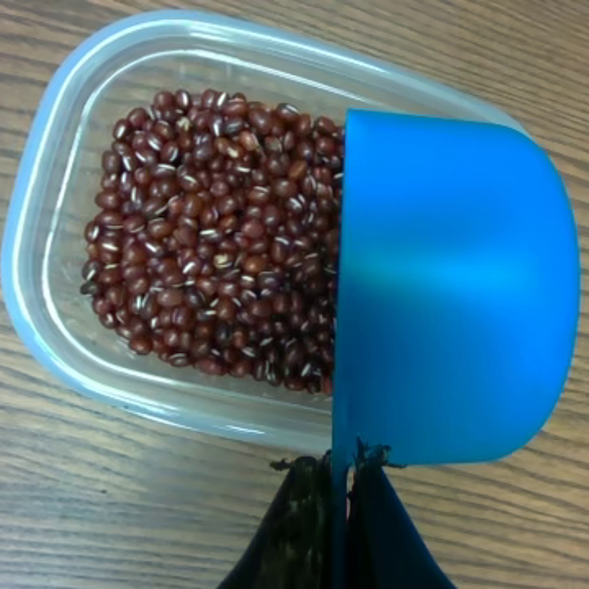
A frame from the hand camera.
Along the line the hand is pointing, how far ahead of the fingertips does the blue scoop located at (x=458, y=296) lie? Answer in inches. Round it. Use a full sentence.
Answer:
Moving straight along its axis, the tool tip reaches the level of the blue scoop located at (x=458, y=296) after 1 in.
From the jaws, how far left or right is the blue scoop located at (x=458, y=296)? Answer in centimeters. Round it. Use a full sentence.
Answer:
The lateral shift required before the jaws line up with the blue scoop located at (x=458, y=296) is 2 cm right.
